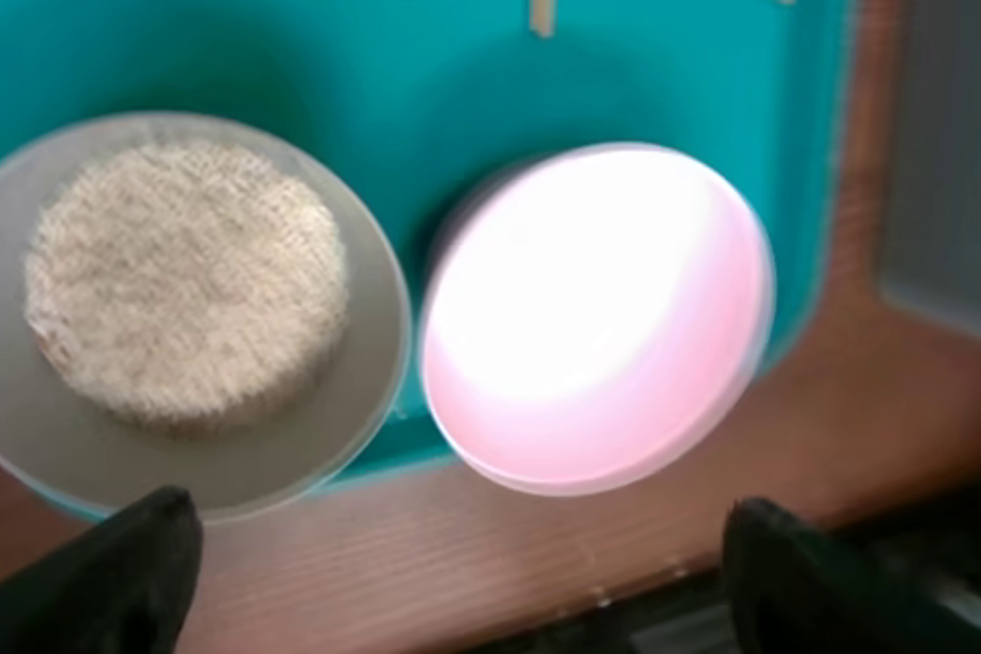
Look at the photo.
Operator: Consider the teal tray at [338, 37]. Is the bowl at [88, 460] to its right or its left in the image?
Robot: left
Operator: Which vertical direction in the image is the teal tray at [338, 37] from the bowl at [88, 460]? Answer up or down.
Robot: up
Operator: Hey, if I nudge the gripper 0.07 m forward, are the fingertips going to end up short of the bowl at [88, 460]?
Robot: Yes
